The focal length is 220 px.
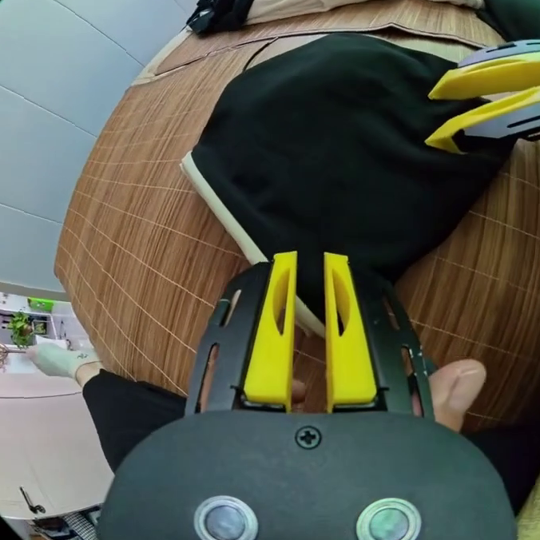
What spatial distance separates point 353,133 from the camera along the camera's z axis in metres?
0.19

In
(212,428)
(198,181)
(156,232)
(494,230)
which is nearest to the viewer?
(212,428)

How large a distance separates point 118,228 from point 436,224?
0.59 meters

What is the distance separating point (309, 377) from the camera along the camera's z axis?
0.733 feet

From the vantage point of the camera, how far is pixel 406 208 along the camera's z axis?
0.17 meters

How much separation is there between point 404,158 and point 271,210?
13.9 centimetres

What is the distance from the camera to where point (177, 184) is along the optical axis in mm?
367

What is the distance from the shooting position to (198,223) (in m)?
0.32

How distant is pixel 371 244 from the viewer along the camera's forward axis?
0.596 ft

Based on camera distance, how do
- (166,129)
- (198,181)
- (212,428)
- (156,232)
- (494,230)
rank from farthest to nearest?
1. (166,129)
2. (156,232)
3. (198,181)
4. (494,230)
5. (212,428)

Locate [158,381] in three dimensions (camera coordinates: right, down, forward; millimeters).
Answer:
(-193, 185, 336)

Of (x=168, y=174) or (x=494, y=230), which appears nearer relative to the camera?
(x=494, y=230)

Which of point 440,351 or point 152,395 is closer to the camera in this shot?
point 440,351

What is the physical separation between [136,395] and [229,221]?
331mm

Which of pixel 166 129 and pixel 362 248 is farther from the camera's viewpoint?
pixel 166 129

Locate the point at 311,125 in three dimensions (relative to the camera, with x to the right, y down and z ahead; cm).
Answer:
(3.7, -14.9, 20.0)

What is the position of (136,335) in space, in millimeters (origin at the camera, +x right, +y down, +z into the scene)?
(-249, 118, 373)

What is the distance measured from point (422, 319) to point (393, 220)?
99 millimetres

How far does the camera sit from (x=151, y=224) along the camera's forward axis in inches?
15.31

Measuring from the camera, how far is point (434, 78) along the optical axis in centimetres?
14.9

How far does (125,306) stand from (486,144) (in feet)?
1.97

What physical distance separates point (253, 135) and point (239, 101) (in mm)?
63

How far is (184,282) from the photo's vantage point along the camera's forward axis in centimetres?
32.2
